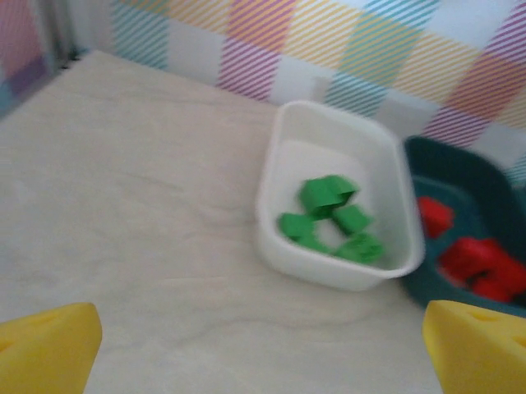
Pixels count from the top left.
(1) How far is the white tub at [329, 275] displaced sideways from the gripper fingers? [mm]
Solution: 66 mm right
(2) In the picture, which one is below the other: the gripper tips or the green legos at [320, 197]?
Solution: The gripper tips
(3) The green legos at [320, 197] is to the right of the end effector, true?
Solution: Yes
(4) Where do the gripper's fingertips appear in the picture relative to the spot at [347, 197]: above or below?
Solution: Below
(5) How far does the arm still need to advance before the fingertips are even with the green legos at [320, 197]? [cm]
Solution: Roughly 26 cm
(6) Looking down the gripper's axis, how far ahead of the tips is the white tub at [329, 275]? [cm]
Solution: Roughly 17 cm
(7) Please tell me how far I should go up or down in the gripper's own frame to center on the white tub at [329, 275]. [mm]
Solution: 125 mm down
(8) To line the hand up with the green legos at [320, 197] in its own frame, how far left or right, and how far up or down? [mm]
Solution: 71 mm right, then 88 mm down
